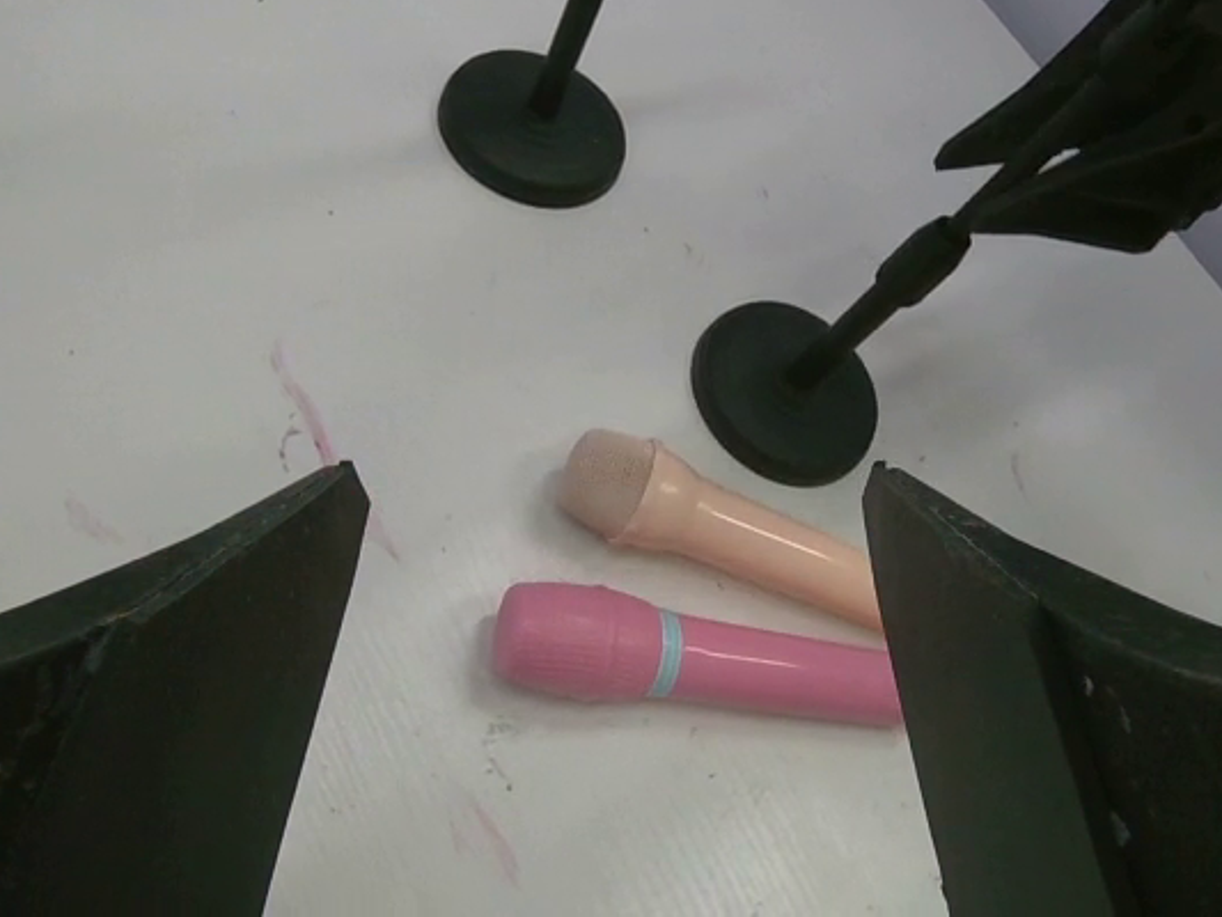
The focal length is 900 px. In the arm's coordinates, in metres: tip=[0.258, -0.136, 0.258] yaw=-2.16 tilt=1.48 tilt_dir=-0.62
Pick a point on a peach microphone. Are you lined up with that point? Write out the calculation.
Peach microphone: pixel (631, 491)
Where the gripper would land if lowered vertically: (397, 765)
Error right in the image: about 0.080 m
Error up in the image: about 0.115 m
Image right, in the arm's axes = (cos(yaw), sin(yaw)) = (cos(-2.16), sin(-2.16)) = (-0.556, -0.831)
Image up, in the arm's axes = (-sin(yaw), cos(yaw)) = (0.831, -0.556)
Move = error right * image right + error up * image up = 0.080 * (-0.556, -0.831) + 0.115 * (0.831, -0.556) = (0.051, -0.130) m
Target = tip + move = (0.258, -0.136) + (0.051, -0.130) = (0.309, -0.266) m
Distance to move = sqrt(0.051^2 + (-0.130)^2) = 0.140 m
Lined up (within 0.02 m)? 0.140 >= 0.02, so no
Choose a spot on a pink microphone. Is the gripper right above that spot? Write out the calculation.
Pink microphone: pixel (590, 643)
Where the gripper would land if lowered vertically: (397, 765)
Error right in the image: about 0.061 m
Error up in the image: about 0.042 m
Image right, in the arm's axes = (cos(yaw), sin(yaw)) = (cos(-2.16), sin(-2.16)) = (-0.556, -0.831)
Image up, in the arm's axes = (-sin(yaw), cos(yaw)) = (0.831, -0.556)
Move = error right * image right + error up * image up = 0.061 * (-0.556, -0.831) + 0.042 * (0.831, -0.556) = (0.001, -0.074) m
Target = tip + move = (0.258, -0.136) + (0.001, -0.074) = (0.259, -0.210) m
Distance to move = sqrt(0.001^2 + (-0.074)^2) = 0.074 m
Lined up (within 0.02 m)? 0.074 >= 0.02, so no
